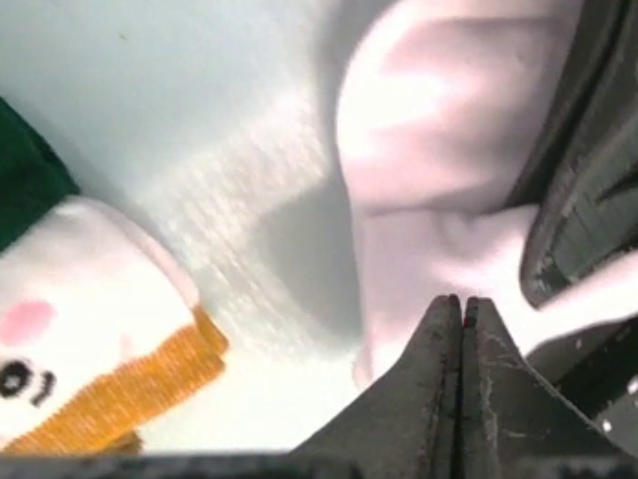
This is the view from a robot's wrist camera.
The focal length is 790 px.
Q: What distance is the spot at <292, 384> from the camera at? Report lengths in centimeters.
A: 23.0 centimeters
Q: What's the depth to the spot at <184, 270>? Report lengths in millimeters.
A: 210 millimeters
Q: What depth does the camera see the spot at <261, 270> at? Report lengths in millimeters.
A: 217 millimeters
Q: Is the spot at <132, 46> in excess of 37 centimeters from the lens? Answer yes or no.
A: No
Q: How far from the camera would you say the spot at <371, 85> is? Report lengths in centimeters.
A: 20.7 centimeters
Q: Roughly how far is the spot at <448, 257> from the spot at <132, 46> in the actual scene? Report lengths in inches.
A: 3.7 inches
